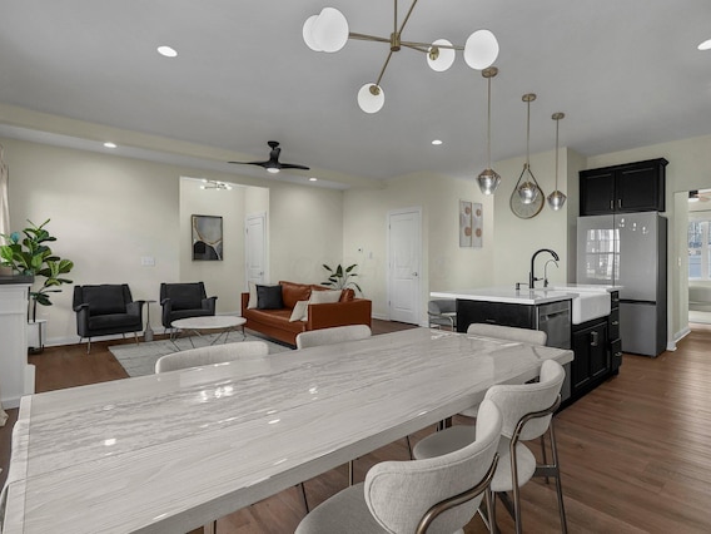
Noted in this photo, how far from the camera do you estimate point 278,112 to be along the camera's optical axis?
4145 millimetres

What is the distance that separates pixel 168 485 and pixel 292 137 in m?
4.76

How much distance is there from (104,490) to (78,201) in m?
6.20

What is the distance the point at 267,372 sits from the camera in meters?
1.46

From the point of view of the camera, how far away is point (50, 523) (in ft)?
2.09

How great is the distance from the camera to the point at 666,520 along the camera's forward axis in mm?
1684

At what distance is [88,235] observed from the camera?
226 inches

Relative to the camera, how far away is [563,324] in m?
2.98

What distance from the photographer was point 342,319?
5.01 m

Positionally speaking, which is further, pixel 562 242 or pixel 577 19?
pixel 562 242

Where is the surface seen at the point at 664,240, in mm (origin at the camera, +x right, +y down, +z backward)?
(3919, -342, -4766)

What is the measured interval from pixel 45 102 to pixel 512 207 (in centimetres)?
581

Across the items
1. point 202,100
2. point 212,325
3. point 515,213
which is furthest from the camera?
point 515,213

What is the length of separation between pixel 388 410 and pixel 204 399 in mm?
558

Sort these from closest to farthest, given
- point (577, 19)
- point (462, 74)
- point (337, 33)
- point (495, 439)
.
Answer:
point (495, 439), point (337, 33), point (577, 19), point (462, 74)

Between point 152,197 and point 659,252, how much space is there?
719cm

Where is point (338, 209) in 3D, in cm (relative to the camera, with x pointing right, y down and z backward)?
(-36, -125, -851)

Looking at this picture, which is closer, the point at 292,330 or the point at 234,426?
the point at 234,426

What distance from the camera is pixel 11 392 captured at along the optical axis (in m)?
3.24

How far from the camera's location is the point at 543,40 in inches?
106

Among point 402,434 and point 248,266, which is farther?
point 248,266

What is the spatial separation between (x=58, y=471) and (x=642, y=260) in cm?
559

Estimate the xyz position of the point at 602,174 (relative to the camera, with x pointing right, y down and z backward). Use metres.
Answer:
(3.36, -1.25, -5.14)
